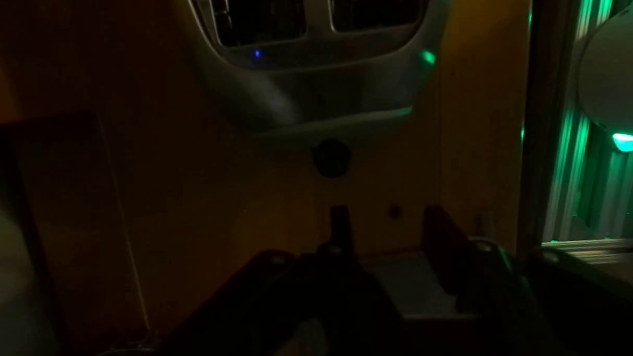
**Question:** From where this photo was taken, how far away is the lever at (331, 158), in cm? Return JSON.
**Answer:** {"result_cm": 20.8}

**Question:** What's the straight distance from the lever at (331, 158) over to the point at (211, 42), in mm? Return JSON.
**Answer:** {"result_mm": 83}

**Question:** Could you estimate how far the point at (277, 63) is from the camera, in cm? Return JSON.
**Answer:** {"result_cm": 17.1}

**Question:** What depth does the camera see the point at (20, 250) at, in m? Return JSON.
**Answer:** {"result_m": 0.371}

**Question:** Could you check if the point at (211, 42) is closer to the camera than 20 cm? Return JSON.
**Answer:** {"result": true}

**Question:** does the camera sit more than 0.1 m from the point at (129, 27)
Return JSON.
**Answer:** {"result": true}

